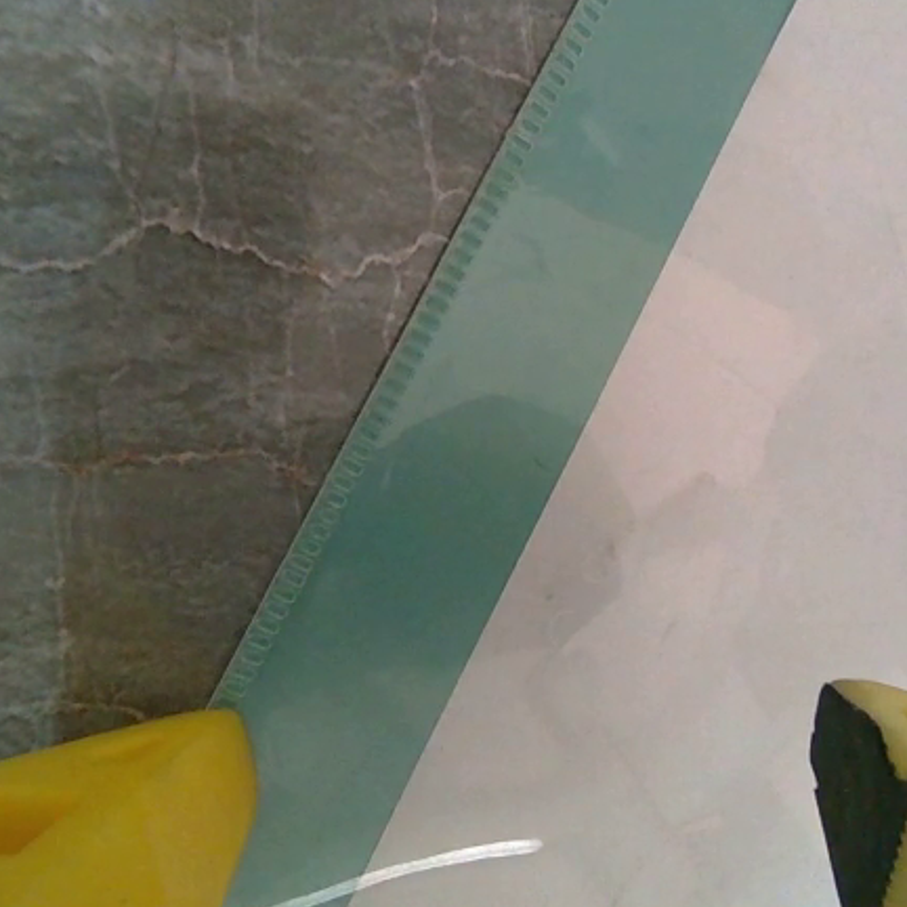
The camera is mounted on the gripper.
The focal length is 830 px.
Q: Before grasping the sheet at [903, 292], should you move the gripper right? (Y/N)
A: Y
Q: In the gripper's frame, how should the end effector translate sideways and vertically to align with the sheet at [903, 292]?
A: right by 5.4 centimeters / up by 3.7 centimeters
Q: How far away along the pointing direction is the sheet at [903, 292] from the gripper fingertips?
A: 4.5 centimeters
